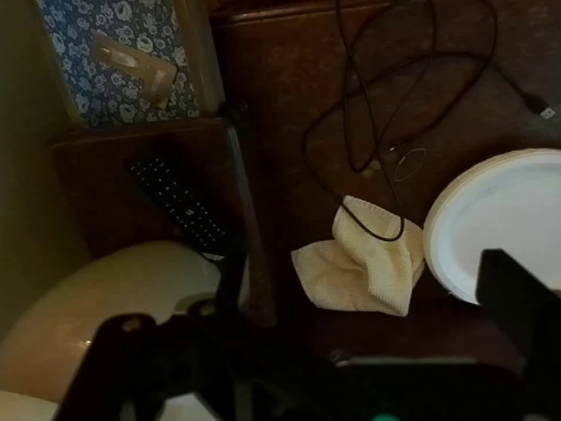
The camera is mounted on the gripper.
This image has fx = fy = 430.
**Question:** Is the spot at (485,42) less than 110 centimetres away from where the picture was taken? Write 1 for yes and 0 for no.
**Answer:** 1

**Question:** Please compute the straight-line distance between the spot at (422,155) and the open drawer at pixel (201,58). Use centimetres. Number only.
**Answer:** 31.5

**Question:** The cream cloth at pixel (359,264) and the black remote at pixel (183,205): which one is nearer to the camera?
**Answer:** black remote

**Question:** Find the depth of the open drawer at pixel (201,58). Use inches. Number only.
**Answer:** 18.9

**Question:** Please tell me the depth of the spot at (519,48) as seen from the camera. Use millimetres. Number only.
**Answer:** 507

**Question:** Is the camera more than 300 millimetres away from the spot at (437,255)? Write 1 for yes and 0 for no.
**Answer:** 1

